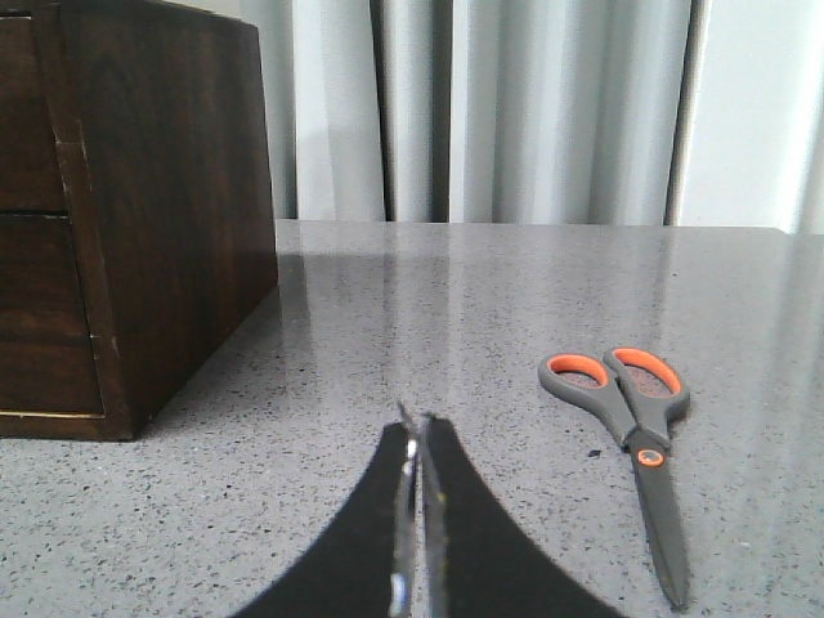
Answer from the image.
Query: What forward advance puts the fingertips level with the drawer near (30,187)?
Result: The axial distance from the jaws to the drawer near (30,187) is 17.2 centimetres.
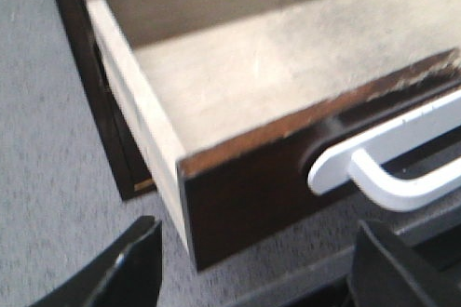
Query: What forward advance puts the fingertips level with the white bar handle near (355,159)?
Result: The axial distance from the jaws to the white bar handle near (355,159) is 8.8 centimetres.
